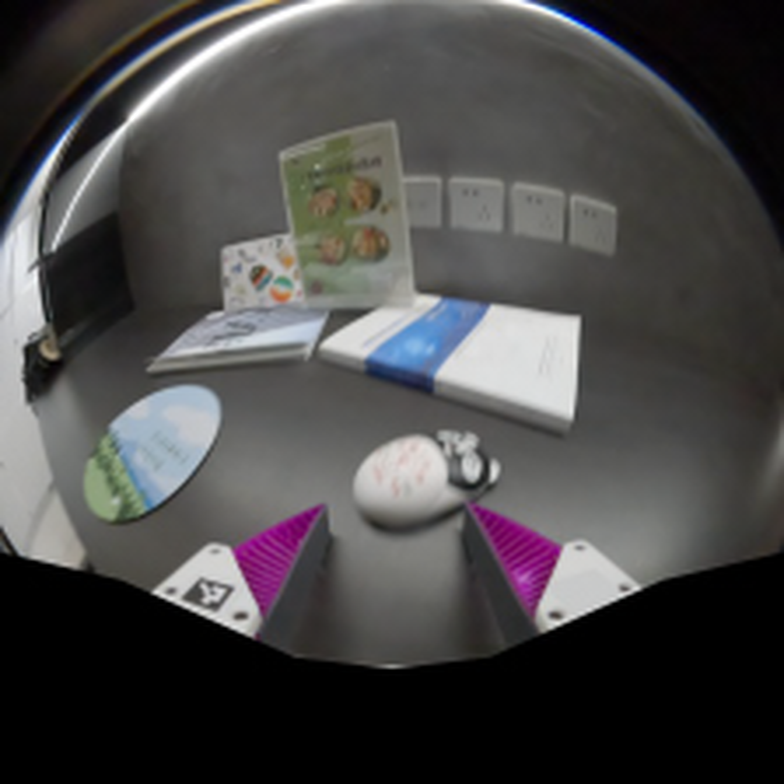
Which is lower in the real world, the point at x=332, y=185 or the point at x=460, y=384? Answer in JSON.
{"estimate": "point at x=460, y=384"}
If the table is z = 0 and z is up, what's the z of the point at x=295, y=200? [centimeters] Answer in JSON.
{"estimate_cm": 21.7}
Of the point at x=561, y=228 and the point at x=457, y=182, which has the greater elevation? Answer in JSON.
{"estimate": "point at x=457, y=182"}
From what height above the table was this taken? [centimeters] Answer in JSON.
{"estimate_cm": 19.0}
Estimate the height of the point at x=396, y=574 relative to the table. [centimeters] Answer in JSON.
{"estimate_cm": 0.0}
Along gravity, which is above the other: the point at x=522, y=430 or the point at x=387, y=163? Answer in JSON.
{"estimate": "point at x=387, y=163"}
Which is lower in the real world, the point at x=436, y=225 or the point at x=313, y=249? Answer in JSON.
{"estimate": "point at x=313, y=249"}
